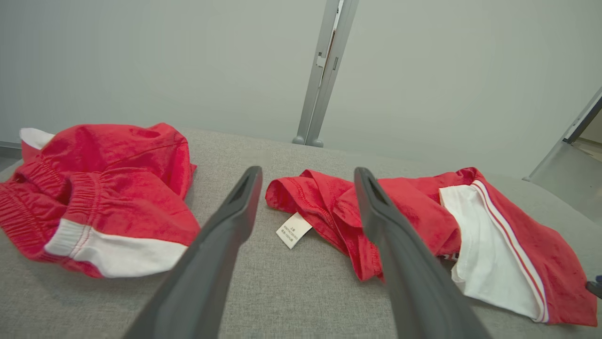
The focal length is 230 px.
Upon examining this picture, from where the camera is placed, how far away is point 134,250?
15.4 cm

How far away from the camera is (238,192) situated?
0.299ft

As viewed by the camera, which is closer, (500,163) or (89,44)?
(89,44)

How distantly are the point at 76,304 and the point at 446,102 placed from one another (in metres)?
0.91

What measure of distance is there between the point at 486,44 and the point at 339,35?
1.429 feet

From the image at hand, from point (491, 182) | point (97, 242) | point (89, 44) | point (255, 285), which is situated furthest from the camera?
point (89, 44)

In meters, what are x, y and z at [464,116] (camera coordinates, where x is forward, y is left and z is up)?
(0.765, -0.556, 0.154)

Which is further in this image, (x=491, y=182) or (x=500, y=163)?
(x=500, y=163)

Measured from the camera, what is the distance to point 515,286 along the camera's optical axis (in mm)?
232

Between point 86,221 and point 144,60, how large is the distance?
0.61 meters

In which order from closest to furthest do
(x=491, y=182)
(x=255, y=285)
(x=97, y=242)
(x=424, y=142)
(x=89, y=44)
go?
(x=97, y=242) → (x=255, y=285) → (x=491, y=182) → (x=89, y=44) → (x=424, y=142)

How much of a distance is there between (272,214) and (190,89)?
541 mm

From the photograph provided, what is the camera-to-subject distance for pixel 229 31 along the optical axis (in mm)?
580

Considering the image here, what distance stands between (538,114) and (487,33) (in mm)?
403

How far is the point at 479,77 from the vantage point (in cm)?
69.7

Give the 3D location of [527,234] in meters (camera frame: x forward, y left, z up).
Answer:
(0.253, -0.263, -0.084)

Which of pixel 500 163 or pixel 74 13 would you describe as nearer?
pixel 74 13

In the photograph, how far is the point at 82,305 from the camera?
0.16 metres

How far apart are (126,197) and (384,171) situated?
1.243ft

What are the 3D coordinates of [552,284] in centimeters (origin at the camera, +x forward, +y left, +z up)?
(22.9, -27.1, -13.2)

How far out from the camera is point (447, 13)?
59.6cm

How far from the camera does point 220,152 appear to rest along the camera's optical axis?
36.1cm

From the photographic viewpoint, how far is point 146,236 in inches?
6.26
